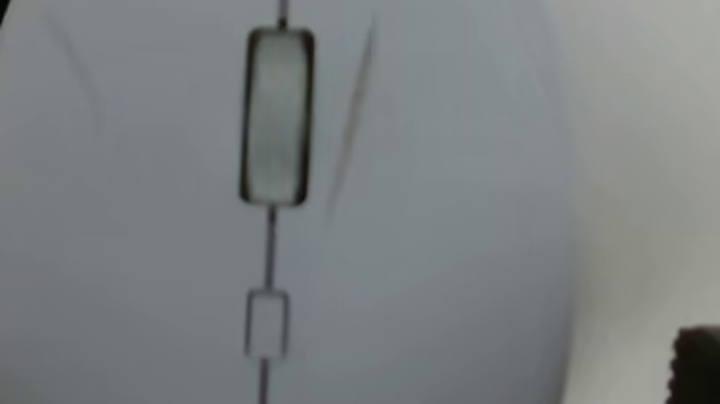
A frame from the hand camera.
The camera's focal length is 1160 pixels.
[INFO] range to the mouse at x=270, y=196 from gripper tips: 2.5 centimetres
